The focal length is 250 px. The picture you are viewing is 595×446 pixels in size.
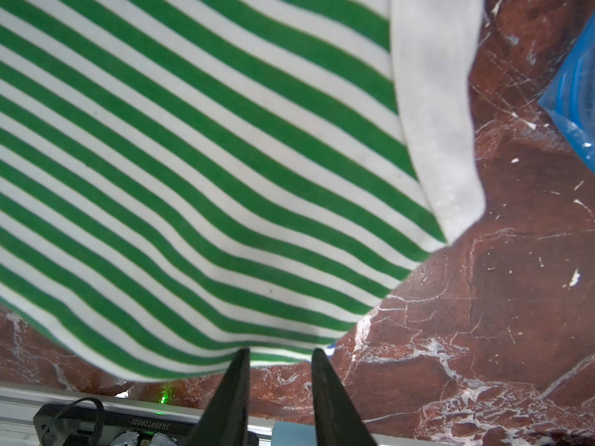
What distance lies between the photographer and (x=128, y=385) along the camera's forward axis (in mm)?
206

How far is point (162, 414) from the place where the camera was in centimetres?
21.8

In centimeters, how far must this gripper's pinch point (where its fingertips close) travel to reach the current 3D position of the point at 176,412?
19.5

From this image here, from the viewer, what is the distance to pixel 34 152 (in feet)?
0.290

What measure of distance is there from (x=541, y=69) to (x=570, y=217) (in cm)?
8.7

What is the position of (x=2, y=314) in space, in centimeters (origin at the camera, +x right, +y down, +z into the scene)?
(-22.4, 6.5, 17.4)

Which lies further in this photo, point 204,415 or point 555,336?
point 555,336

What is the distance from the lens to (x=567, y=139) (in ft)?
0.437

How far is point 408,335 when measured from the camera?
0.640ft

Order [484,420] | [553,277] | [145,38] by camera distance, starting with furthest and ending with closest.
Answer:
[484,420]
[553,277]
[145,38]

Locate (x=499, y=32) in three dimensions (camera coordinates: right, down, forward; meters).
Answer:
(0.095, -0.085, 0.125)

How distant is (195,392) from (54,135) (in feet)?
0.684

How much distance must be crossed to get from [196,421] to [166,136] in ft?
0.796

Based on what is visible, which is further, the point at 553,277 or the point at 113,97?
the point at 553,277

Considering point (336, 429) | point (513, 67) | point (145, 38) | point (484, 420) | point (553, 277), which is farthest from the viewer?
point (484, 420)

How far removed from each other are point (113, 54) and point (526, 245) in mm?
237

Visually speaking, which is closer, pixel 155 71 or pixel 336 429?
pixel 336 429

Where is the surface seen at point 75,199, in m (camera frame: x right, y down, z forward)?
(-0.088, -0.009, 0.093)

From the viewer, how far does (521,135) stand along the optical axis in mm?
144

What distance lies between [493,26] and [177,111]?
148 millimetres

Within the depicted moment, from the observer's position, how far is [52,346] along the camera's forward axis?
187 millimetres

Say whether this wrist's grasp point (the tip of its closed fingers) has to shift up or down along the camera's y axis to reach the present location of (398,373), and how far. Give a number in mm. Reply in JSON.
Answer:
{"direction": "down", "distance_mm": 64}

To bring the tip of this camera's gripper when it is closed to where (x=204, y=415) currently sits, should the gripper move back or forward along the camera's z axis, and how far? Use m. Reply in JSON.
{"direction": "back", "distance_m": 0.031}

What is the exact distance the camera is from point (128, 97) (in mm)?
86

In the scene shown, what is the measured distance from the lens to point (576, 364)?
21.2 centimetres

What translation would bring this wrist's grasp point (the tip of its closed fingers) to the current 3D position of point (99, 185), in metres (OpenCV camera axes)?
(-0.071, -0.064, -0.002)

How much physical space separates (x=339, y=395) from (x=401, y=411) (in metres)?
0.207
